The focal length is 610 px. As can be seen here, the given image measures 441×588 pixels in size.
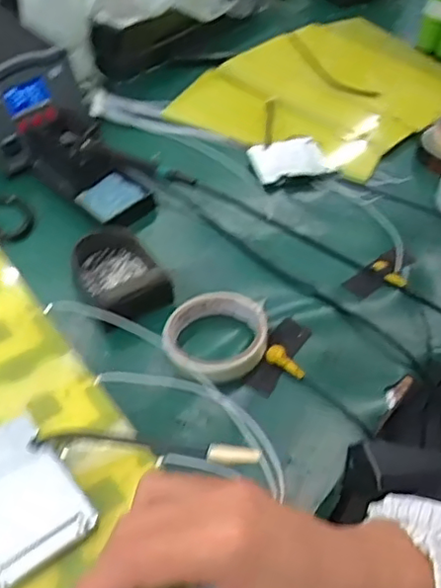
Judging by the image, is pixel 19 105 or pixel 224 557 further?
pixel 19 105

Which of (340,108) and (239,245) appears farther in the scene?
(340,108)

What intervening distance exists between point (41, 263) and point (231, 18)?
46.4 centimetres

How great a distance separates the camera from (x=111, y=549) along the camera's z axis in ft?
0.822

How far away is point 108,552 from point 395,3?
3.617 ft

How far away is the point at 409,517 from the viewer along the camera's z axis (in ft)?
0.992

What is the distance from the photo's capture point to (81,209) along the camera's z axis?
66.5 cm

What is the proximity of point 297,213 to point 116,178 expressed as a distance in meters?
0.205

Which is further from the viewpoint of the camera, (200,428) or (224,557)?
(200,428)

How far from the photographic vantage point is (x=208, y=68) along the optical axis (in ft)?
3.016

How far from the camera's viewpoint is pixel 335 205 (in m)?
0.696

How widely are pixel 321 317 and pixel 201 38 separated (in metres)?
0.484

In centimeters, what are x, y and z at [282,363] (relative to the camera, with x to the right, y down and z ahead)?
(5.5, 6.2, 54.0)

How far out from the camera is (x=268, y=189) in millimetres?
705

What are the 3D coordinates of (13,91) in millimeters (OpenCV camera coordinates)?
(-227, -221, 685)

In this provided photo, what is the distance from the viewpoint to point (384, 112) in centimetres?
83.1

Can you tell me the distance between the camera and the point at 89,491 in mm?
318

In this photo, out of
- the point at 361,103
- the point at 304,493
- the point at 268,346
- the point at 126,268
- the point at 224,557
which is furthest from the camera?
the point at 361,103

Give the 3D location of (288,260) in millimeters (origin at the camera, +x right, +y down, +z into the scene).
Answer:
(70, -34, 630)

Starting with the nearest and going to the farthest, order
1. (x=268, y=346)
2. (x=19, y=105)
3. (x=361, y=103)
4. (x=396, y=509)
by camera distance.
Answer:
(x=396, y=509) → (x=268, y=346) → (x=19, y=105) → (x=361, y=103)

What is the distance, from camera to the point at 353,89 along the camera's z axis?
0.832m

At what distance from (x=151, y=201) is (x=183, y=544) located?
1.570ft

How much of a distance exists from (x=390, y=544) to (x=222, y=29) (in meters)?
0.764
